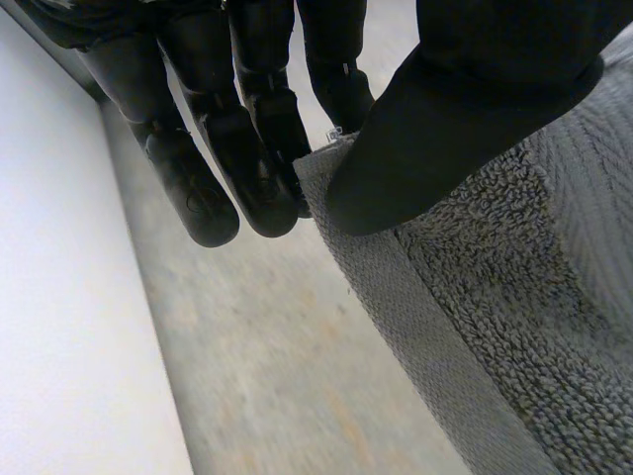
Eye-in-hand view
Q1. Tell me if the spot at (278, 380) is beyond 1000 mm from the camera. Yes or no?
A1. No.

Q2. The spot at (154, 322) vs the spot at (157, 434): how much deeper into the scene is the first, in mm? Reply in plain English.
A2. Taking the spot at (157, 434) as the reference, the spot at (154, 322) is farther away by 106 mm.

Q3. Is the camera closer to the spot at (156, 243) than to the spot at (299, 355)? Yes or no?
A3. No.

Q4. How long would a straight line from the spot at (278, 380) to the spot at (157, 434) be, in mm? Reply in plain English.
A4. A string stretched from the spot at (278, 380) to the spot at (157, 434) would measure 158 mm.

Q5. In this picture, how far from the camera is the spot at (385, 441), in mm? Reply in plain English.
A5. Relative to the camera, the spot at (385, 441) sits at a depth of 466 mm.

